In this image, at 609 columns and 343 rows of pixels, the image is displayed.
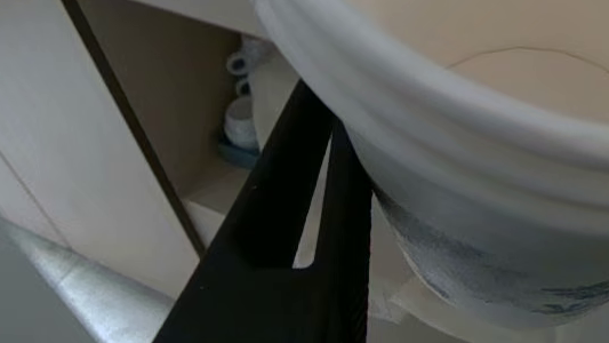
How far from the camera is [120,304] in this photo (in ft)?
5.08

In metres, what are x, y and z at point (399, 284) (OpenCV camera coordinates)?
(0.123, 0.143, 0.968)

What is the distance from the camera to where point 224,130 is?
115.9 centimetres

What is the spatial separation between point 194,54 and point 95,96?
13.9cm

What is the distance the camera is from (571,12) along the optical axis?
0.460 feet

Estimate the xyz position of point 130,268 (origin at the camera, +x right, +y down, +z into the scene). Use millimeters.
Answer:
(-302, 169, 1491)

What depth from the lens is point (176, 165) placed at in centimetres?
111.6

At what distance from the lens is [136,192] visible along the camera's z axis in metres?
1.19

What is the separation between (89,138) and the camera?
113.0 centimetres

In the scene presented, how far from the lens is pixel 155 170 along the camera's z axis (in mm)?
1091

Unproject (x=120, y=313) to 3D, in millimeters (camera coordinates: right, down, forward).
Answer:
(-327, 258, 1539)

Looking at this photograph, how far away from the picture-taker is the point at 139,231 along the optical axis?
130.6 cm

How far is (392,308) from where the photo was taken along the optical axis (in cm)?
98.6

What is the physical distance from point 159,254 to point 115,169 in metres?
0.23

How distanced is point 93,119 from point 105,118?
0.095ft
